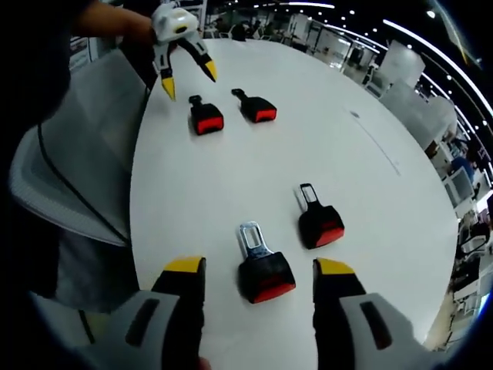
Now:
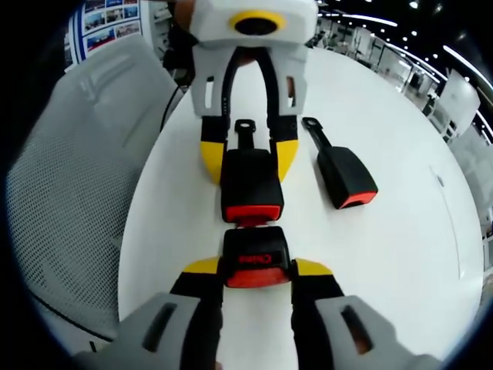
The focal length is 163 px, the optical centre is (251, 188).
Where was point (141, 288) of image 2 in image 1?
[149, 182]
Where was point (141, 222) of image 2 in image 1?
[145, 150]
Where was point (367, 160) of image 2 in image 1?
[276, 103]
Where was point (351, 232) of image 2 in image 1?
[266, 132]
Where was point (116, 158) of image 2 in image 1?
[118, 127]
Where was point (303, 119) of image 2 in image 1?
[232, 90]
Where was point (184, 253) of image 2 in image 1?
[175, 153]
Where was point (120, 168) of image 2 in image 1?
[121, 132]
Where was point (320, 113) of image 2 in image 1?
[243, 85]
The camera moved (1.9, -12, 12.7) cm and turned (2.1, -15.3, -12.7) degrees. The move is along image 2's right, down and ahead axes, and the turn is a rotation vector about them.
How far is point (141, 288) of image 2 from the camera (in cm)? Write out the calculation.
Same point in image 1: (149, 182)
Lens distortion: too large to triangulate
Estimated depth ~ 10.5 cm
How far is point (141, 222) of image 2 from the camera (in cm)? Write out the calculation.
Same point in image 1: (145, 150)
Lens distortion: too large to triangulate
Estimated depth ~ 14.0 cm
